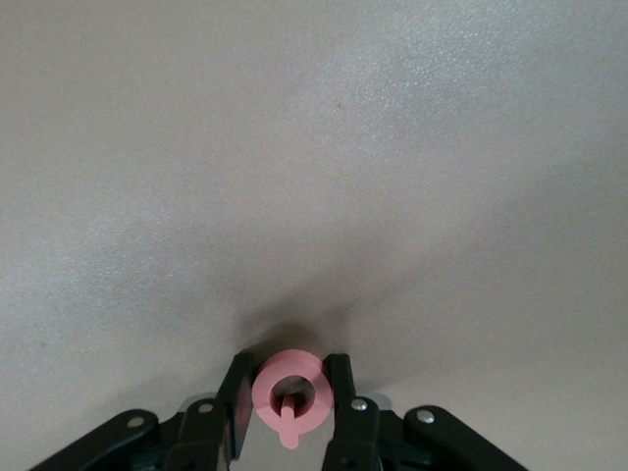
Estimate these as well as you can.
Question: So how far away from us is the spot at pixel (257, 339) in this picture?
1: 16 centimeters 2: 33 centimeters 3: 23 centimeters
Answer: 1: 16 centimeters

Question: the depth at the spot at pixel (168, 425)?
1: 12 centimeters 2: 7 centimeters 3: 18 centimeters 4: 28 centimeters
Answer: 1: 12 centimeters

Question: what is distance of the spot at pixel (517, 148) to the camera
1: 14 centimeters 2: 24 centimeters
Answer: 1: 14 centimeters

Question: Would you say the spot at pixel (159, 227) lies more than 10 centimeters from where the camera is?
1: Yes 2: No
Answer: 1: Yes

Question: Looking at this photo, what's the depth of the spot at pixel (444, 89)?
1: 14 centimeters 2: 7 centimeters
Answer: 1: 14 centimeters

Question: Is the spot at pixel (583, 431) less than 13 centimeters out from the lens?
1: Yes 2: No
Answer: 2: No

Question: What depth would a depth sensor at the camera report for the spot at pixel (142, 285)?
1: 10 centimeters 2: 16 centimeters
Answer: 2: 16 centimeters

